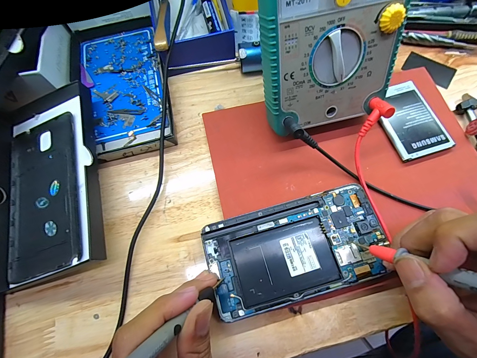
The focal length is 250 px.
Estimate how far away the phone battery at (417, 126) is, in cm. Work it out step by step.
Edge pixels: (388, 87), (434, 153)
True size parallel to the image plane ≈ 7.9 cm
Size in the image = sqrt((434 - 388)^2 + (153 - 87)^2) = 80 px
Depth = focal length * true size / size in the image = 250 * 7.9 / 80 = 24.7 cm
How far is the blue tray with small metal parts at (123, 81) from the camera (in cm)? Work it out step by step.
Edge pixels: (111, 23), (139, 154)
True size parallel to the image plane ≈ 14.6 cm
Size in the image = sqrt((139 - 111)^2 + (154 - 23)^2) = 134 px
Depth = focal length * true size / size in the image = 250 * 14.6 / 134 = 27.2 cm
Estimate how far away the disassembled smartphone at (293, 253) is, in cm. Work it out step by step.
Edge pixels: (209, 271), (378, 223)
True size parallel to the image plane ≈ 14.8 cm
Size in the image = sqrt((378 - 209)^2 + (271 - 223)^2) = 176 px
Depth = focal length * true size / size in the image = 250 * 14.8 / 176 = 21.0 cm
